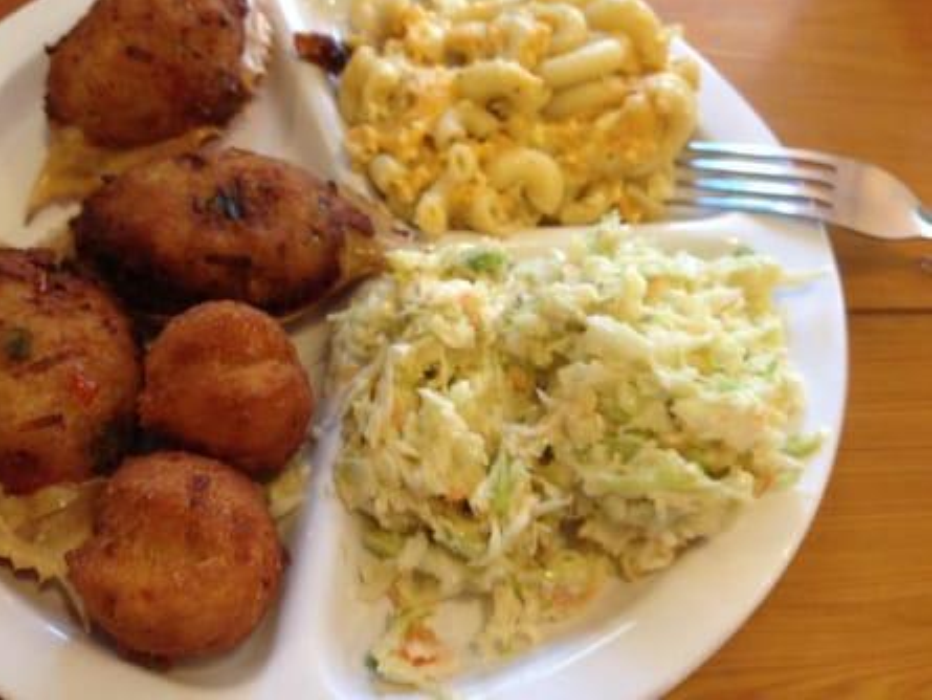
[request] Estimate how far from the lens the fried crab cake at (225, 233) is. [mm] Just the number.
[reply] 426
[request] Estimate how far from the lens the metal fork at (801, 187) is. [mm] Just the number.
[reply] 464
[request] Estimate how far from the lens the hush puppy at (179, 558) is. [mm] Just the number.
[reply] 368
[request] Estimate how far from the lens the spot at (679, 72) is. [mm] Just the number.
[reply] 478
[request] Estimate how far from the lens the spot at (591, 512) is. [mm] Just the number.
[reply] 403
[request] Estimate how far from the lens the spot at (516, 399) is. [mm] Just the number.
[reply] 413
